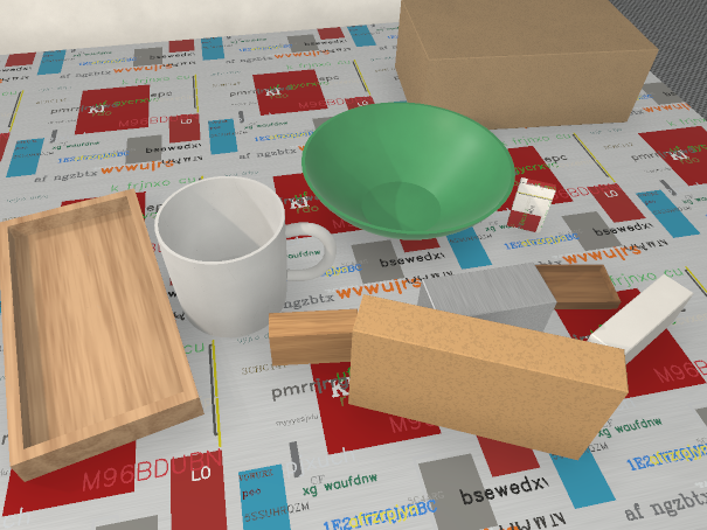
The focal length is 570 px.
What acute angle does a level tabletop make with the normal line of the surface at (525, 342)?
About 90°
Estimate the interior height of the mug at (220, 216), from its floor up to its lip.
About 3.5 inches
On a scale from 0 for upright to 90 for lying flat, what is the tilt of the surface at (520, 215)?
About 0°
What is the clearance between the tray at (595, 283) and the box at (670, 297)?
About 0.4 inches
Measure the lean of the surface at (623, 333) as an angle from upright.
About 90°
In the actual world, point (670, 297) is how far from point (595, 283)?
About 2.6 inches
